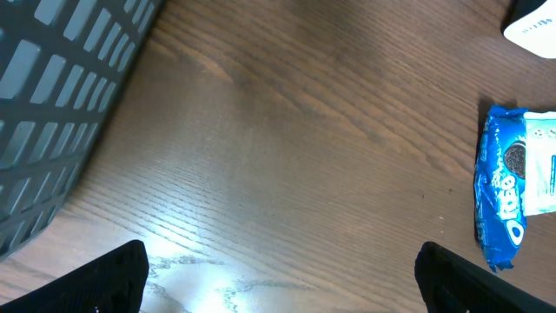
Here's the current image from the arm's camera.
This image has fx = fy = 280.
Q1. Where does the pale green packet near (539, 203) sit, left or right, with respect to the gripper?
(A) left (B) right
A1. B

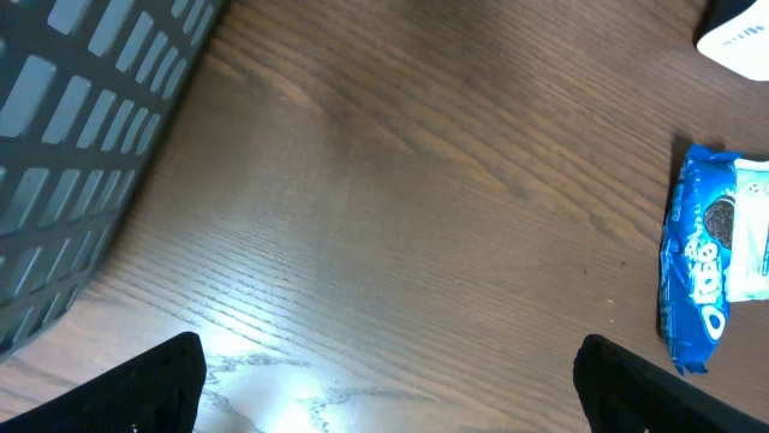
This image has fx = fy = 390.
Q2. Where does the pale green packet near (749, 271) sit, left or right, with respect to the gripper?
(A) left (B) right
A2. B

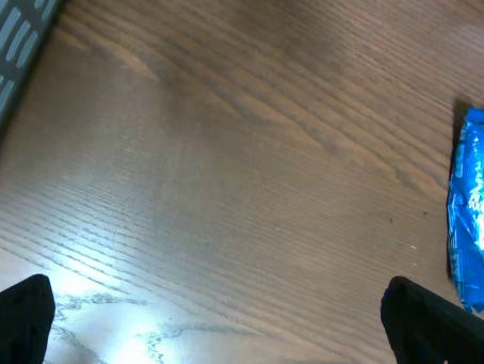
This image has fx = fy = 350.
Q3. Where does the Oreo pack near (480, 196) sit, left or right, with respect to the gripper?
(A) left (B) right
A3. B

